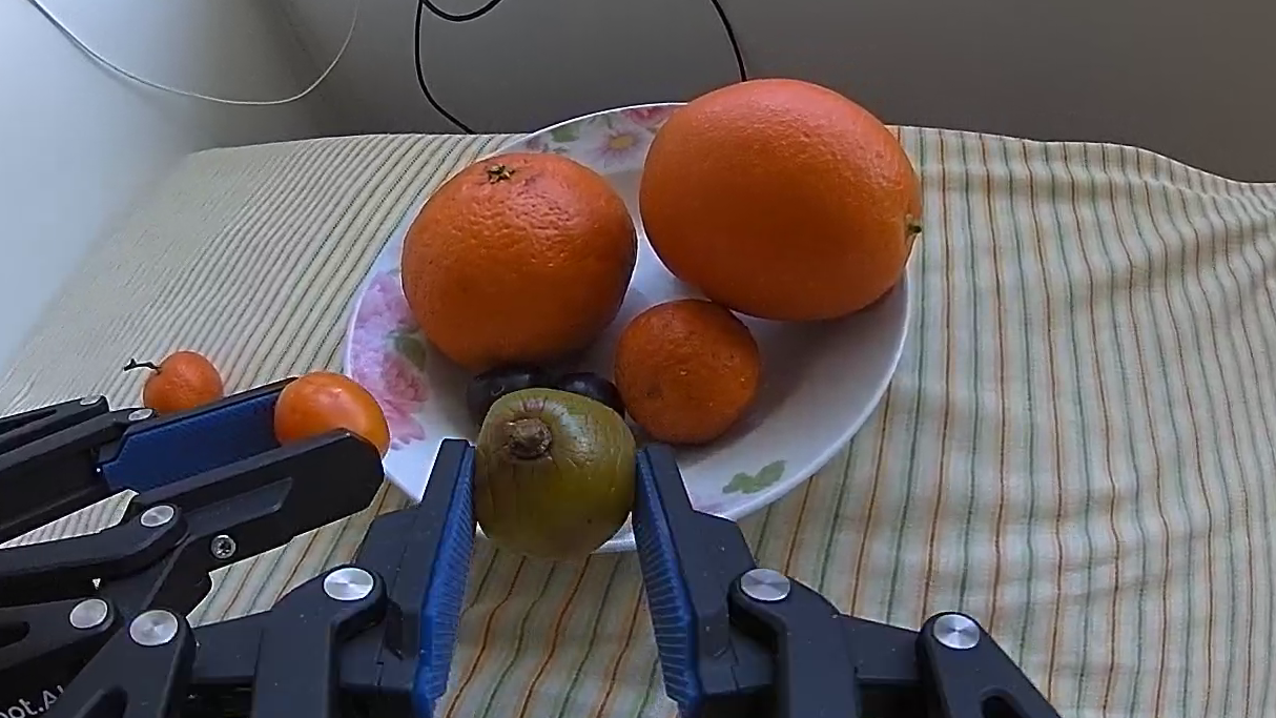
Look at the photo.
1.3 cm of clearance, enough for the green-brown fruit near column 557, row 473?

no

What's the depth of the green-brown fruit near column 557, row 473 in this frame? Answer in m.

0.106 m

